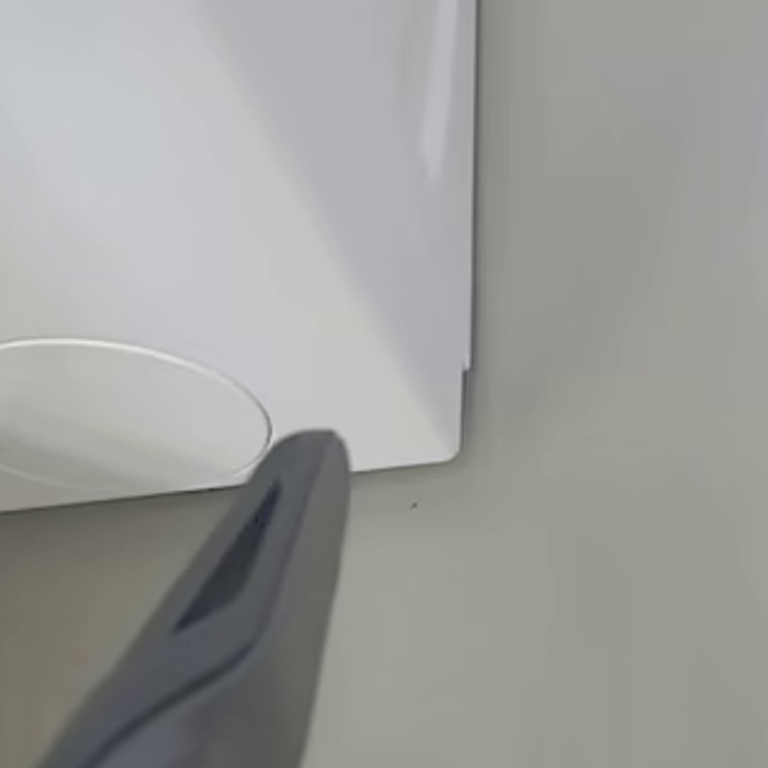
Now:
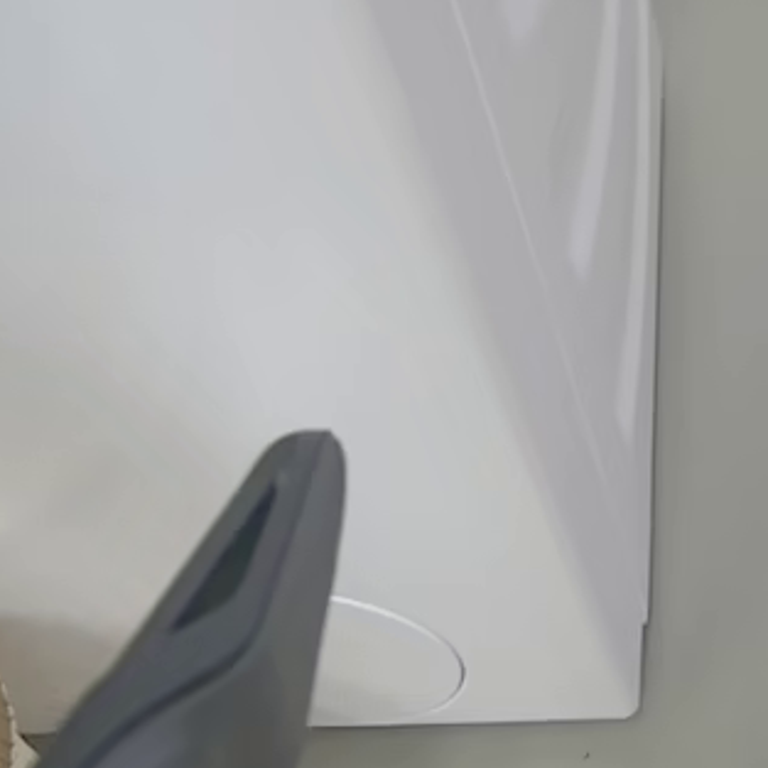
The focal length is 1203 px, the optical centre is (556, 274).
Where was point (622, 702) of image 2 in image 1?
[444, 447]
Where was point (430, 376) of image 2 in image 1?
[168, 75]
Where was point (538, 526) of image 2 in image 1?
[323, 252]
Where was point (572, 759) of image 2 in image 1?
[402, 509]
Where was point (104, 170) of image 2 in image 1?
out of view
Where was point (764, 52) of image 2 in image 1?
out of view
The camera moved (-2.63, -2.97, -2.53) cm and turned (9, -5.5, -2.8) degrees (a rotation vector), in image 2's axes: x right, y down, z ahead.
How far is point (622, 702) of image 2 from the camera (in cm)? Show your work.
Same point in image 1: (444, 447)
Lens distortion: small
With the camera's turn undone = (444, 447) rotated by (-9, 5.5, 2.8) degrees = (545, 642)
Shift in x = 545 - 622 = -77 px
Pixels from centre = 545 - 556 = -11 px
Depth = (focal length * move right - pixels from centre * move ahead) / shift = (1203 * (-2.63) - (-11) * (-2.53)) / (-77) = (-3163.89 - 27.83) / (-77) = -3191.72 / (-77) = 41.5 cm
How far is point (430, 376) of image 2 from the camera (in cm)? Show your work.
Same point in image 1: (168, 75)
Lens distortion: small
With the camera's turn undone = (168, 75) rotated by (-9, 5.5, 2.8) degrees = (302, 253)
Shift in x = 302 - 430 = -128 px
Pixels from centre = 302 - 556 = -254 px
Depth = (focal length * move right - pixels from centre * move ahead) / shift = (1203 * (-2.63) - (-254) * (-2.53)) / (-128) = (-3163.89 - 642.62) / (-128) = -3806.51 / (-128) = 29.7 cm
